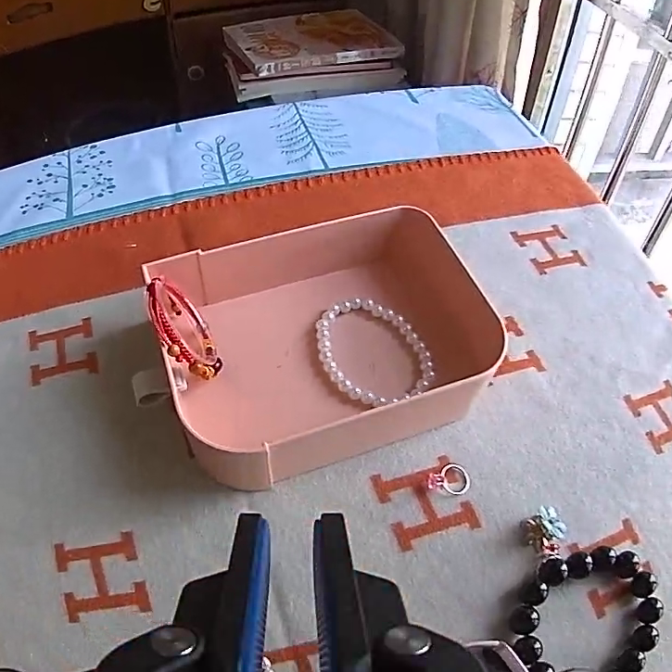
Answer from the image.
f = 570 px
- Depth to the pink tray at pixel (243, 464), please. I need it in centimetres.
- Roughly 26.6 centimetres.
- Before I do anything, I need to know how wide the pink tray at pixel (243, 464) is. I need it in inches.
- Roughly 7.2 inches.
